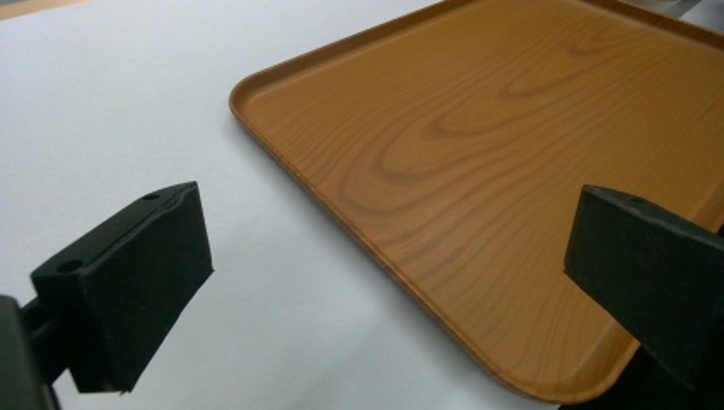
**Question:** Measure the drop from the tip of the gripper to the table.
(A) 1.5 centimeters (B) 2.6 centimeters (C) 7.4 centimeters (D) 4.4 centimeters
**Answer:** C

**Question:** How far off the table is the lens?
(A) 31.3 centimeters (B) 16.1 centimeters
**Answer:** B

